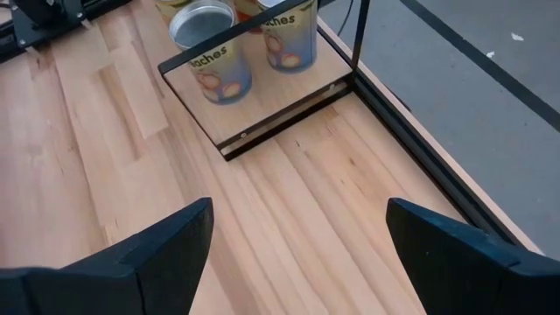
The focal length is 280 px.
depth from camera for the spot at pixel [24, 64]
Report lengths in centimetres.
Looks like 51.0 centimetres.
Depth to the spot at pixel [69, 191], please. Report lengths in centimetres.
Around 39.6 centimetres.
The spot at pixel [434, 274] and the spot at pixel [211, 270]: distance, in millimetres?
Best guess: 294 millimetres.
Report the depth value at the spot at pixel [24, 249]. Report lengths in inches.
It's 14.5 inches away.
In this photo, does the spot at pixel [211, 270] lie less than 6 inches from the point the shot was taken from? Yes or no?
no
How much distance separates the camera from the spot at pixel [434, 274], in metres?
It's about 0.081 metres away.
